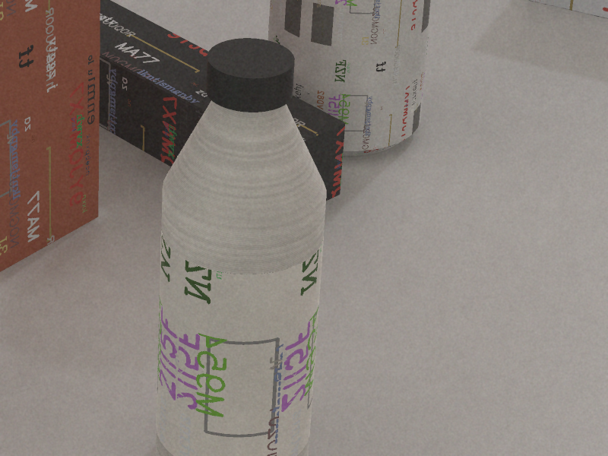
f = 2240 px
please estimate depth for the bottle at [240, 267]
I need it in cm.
roughly 77.5 cm
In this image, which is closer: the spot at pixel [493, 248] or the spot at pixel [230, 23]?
the spot at pixel [493, 248]
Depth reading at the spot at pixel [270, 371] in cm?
roughly 80.1 cm
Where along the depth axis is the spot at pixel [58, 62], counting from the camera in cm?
roughly 93.5 cm
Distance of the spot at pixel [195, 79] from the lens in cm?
roughly 103.3 cm
